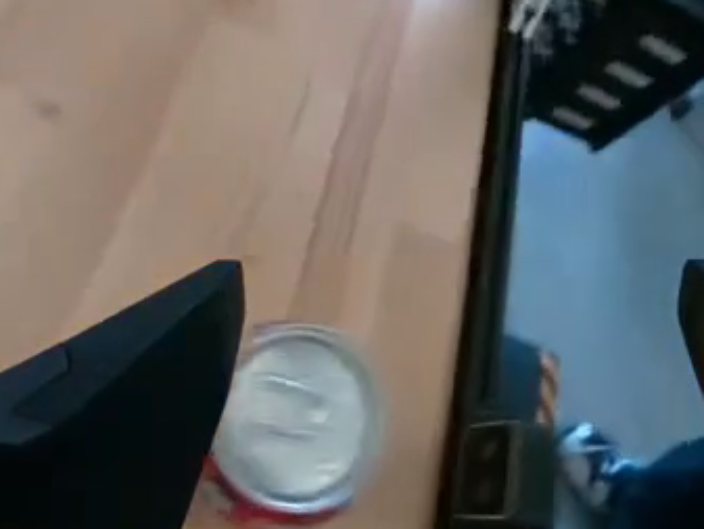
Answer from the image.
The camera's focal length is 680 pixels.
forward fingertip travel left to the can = 62 mm
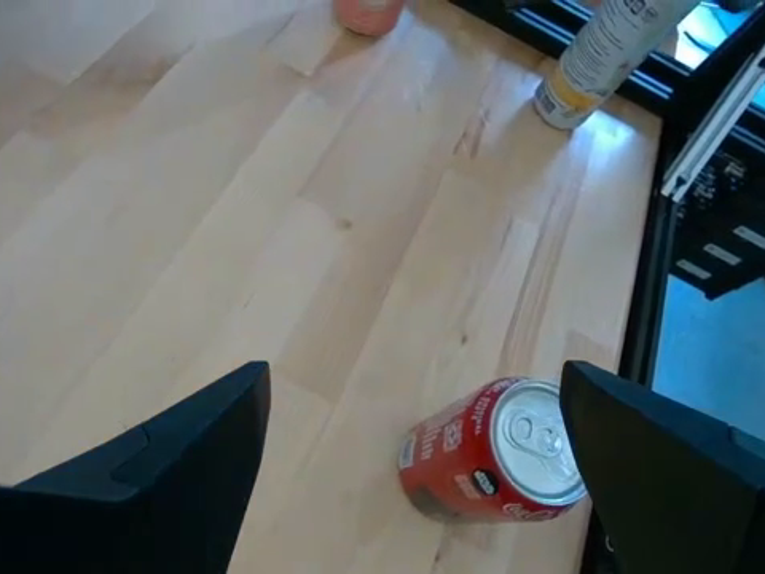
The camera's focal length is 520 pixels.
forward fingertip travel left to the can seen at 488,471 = 86 mm
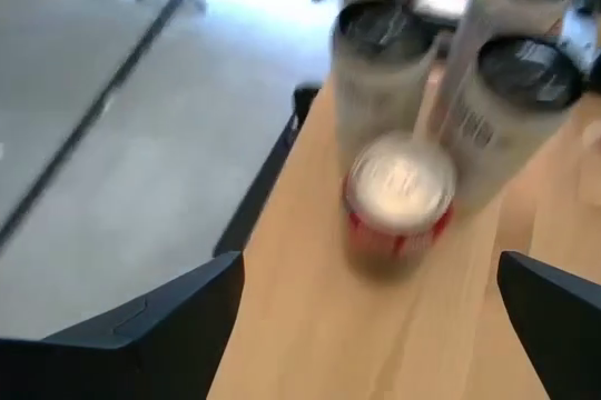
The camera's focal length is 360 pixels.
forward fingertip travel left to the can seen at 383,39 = 103 mm
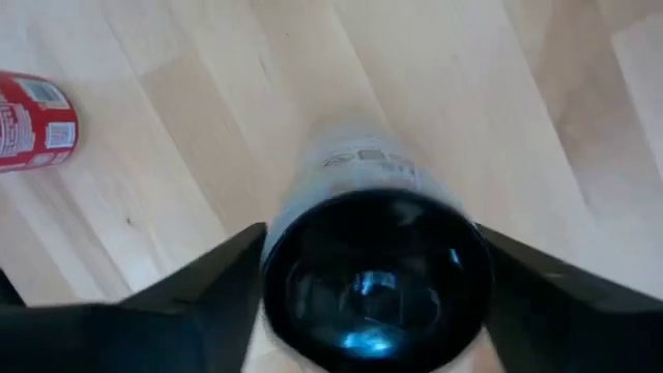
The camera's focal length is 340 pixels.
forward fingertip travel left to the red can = 111 mm
